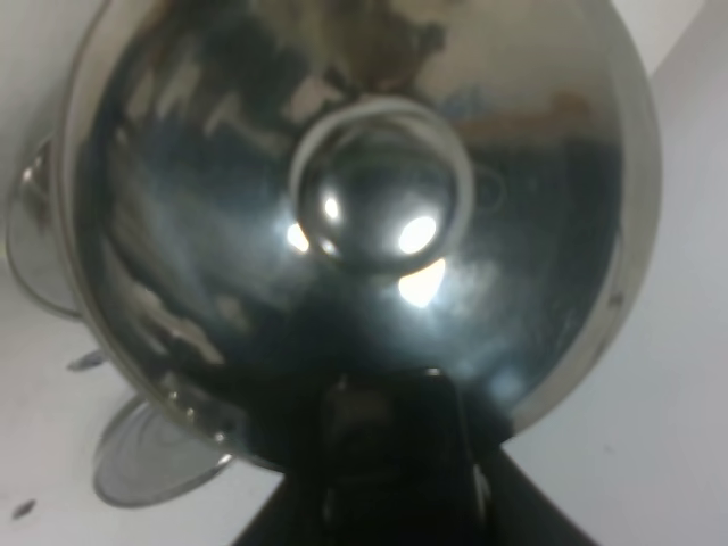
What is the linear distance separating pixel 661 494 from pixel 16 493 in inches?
14.95

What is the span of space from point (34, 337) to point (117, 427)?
76 millimetres

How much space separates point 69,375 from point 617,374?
1.132ft

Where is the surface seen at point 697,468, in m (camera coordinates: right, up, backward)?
(0.209, -0.122, -0.442)

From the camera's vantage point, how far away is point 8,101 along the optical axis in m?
0.185

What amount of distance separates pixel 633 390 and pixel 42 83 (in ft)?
1.311

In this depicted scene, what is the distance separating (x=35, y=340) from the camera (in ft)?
0.804

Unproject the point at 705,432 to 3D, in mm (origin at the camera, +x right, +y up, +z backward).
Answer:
(212, -99, -438)

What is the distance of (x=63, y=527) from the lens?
33.0 centimetres

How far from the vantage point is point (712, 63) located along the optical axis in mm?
420

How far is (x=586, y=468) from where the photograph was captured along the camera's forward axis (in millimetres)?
480

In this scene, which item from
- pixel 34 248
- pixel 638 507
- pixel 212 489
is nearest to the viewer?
pixel 34 248

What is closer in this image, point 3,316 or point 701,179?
point 3,316

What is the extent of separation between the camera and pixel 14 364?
0.246 metres

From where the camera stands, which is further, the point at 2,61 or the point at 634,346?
the point at 634,346

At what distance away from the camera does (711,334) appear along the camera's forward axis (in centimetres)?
43.3

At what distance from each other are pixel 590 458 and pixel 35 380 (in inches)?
14.30

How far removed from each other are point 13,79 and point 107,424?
0.546ft

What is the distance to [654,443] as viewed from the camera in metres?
0.456

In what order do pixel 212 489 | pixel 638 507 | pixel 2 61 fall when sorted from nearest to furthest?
1. pixel 2 61
2. pixel 212 489
3. pixel 638 507

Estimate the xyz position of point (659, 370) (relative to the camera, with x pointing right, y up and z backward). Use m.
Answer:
(0.189, -0.062, -0.451)

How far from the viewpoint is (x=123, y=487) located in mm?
340

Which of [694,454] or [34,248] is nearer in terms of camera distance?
[34,248]
